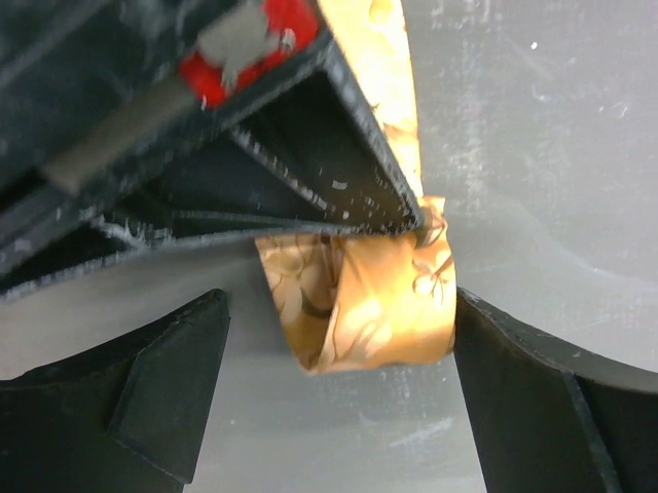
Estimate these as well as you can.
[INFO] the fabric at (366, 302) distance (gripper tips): 1.1in
